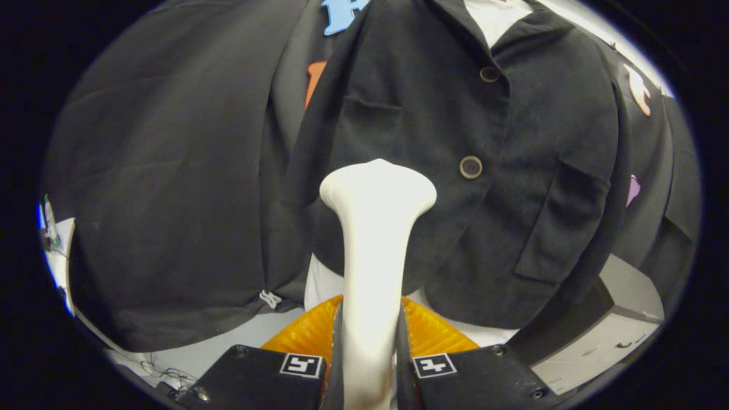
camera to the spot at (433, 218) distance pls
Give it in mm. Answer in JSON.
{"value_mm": 211}

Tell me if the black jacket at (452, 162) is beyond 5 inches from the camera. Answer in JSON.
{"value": true}

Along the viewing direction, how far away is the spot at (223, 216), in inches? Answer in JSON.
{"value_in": 29.3}

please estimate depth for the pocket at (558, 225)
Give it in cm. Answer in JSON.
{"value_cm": 16.6}

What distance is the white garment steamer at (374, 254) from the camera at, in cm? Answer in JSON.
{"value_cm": 12.4}

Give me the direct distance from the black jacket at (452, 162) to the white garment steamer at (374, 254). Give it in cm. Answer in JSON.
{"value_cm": 13.2}

